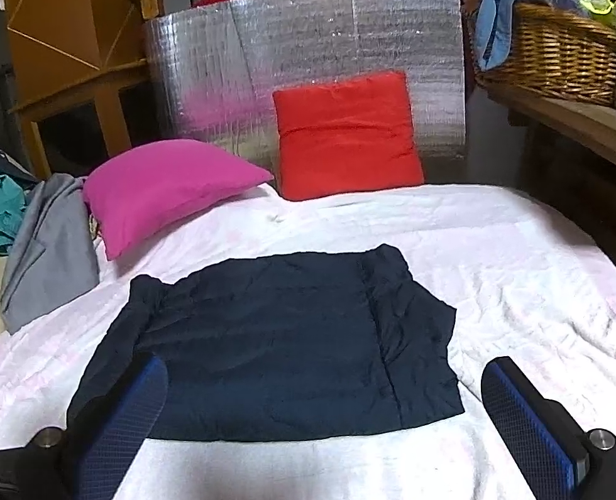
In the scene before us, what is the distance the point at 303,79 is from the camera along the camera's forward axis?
1.141m

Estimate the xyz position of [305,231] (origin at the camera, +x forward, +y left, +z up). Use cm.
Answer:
(83.7, 0.6, 4.0)

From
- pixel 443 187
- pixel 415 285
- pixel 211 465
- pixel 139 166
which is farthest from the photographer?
pixel 443 187

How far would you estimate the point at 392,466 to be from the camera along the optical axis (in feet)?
1.167

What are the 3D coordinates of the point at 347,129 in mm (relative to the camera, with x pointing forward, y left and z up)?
(1070, -113, 347)

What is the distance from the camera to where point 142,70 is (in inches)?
44.20

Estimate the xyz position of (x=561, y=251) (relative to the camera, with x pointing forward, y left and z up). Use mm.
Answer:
(627, -484, -5)

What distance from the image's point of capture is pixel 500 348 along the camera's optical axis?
1.552 feet

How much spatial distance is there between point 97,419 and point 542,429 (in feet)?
0.340

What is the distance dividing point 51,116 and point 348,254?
1104 mm

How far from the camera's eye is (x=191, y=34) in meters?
1.062

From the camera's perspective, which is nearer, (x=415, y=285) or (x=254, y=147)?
(x=415, y=285)

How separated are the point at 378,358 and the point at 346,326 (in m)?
0.066

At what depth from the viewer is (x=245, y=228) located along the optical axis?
0.858 metres

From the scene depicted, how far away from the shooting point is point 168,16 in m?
1.024

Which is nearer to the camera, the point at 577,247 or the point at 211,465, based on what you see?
the point at 211,465

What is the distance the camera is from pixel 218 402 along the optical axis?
15.89 inches

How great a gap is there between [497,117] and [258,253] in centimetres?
91.5

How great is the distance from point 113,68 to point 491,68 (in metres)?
1.024

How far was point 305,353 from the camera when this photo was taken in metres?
0.447

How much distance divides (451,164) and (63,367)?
123.9 cm

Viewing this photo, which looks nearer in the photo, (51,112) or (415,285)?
(415,285)

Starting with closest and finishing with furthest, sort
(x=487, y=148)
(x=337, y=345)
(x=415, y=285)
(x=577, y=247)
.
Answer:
1. (x=337, y=345)
2. (x=415, y=285)
3. (x=577, y=247)
4. (x=487, y=148)
